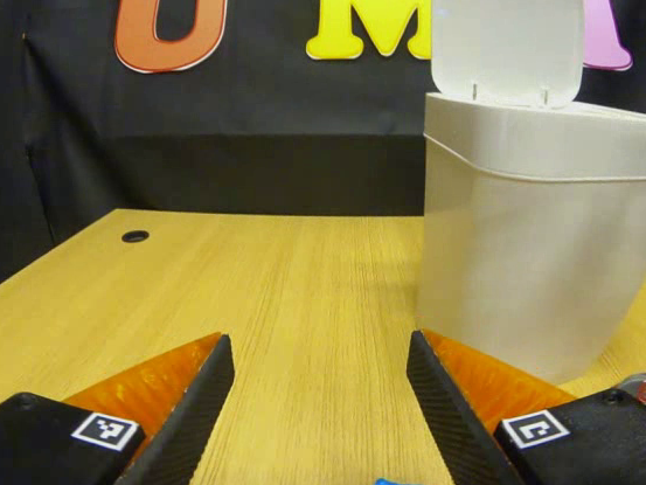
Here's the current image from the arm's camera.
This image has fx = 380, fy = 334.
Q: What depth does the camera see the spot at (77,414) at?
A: I'd estimate 7.1 centimeters.
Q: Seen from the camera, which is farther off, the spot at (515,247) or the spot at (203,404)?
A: I think the spot at (515,247).
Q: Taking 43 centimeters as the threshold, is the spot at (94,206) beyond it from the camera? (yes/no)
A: Yes.
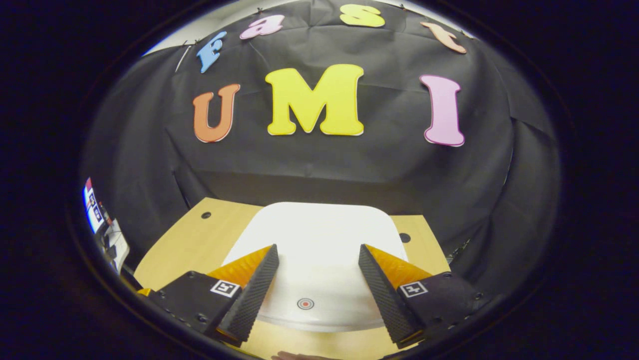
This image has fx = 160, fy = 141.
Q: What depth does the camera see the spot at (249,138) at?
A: I'd estimate 56.1 centimeters.
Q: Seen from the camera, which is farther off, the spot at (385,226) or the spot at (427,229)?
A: I think the spot at (427,229).
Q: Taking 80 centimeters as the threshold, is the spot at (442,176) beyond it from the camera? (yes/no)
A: No.
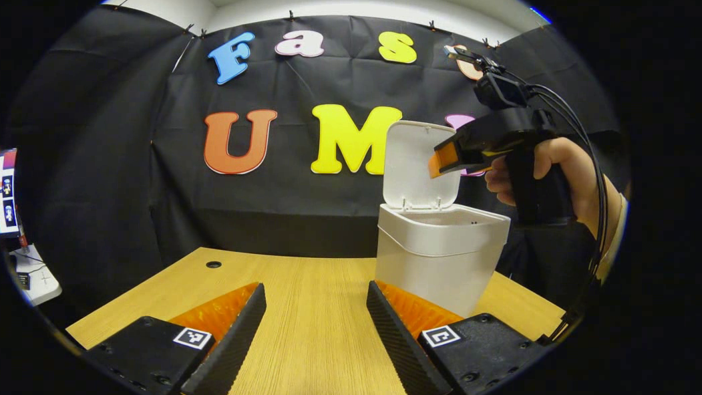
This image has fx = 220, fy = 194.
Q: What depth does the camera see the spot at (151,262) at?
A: I'd estimate 53.5 centimeters.
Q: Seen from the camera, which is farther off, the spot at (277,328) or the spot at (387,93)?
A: I think the spot at (387,93).
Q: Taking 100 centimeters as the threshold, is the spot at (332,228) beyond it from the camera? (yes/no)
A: No.
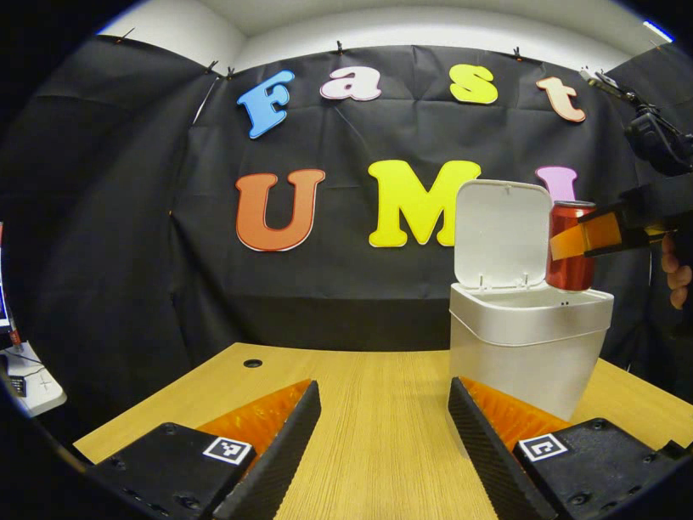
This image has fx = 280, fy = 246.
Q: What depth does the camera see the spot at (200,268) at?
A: I'd estimate 79.8 centimeters.
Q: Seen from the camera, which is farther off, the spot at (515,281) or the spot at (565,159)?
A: I think the spot at (565,159).
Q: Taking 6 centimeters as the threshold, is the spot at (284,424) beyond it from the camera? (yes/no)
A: Yes.
